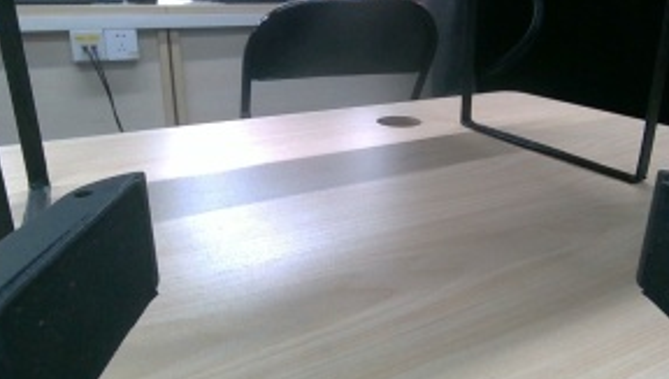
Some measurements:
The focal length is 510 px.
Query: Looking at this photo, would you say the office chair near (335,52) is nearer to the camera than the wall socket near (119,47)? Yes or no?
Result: yes
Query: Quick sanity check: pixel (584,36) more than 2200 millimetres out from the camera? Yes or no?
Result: no
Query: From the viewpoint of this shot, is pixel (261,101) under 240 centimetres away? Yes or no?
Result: yes
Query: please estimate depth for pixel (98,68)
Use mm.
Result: 1502
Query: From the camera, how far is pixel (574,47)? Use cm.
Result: 147.7
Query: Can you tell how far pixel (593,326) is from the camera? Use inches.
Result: 10.8
